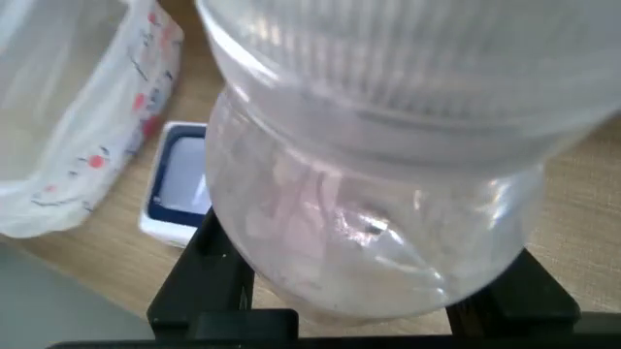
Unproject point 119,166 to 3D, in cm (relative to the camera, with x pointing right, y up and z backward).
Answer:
(-21.7, 0.8, -36.0)

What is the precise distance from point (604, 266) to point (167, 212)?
0.352 metres

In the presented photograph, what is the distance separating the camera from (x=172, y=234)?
263mm

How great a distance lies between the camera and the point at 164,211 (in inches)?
10.96

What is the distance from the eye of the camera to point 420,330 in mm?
248

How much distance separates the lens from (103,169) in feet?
1.126

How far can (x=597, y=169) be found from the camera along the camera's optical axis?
0.852 ft

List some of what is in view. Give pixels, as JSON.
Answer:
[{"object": "bottle", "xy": [377, 166]}]

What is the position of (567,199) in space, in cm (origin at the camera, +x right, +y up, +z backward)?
(21.1, -2.1, -25.7)

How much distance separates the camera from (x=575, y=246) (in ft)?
0.804

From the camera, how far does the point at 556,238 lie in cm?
25.0

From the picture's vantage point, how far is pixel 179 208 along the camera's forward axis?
0.277m
